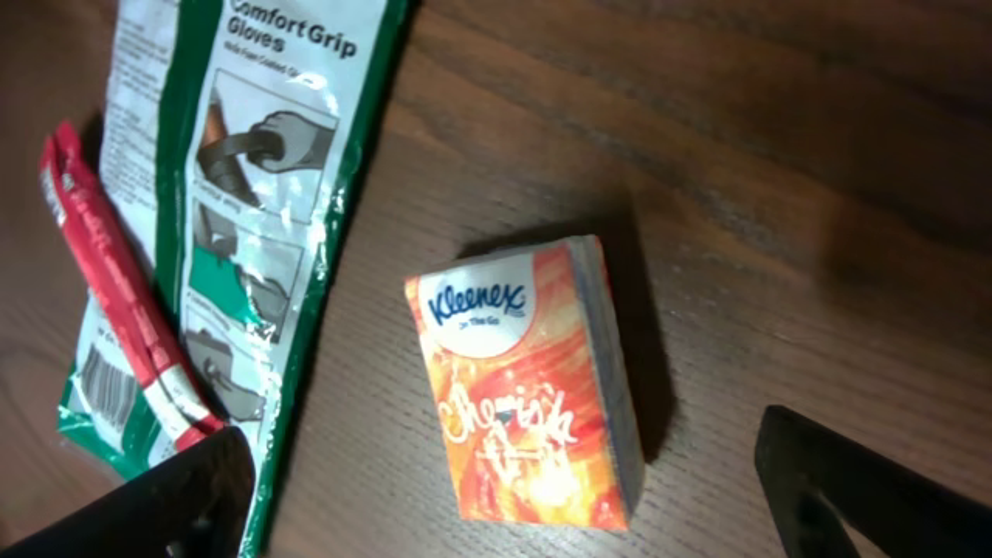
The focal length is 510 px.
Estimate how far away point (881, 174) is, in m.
0.114
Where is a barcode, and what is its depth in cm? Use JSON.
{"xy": [109, 385], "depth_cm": 23.3}
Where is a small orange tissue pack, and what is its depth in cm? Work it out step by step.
Pixel: (515, 318)
Edge pixels: (500, 253), (555, 522)
Size in the image = √((555 − 500)² + (522 − 253)²) = 275 px
Real size ≈ 7.1 cm
Distance from the camera = focal length × real size / size in the image = 510 × 7.1 / 275 = 13.2 cm
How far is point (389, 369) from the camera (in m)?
0.181
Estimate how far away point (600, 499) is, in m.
0.124
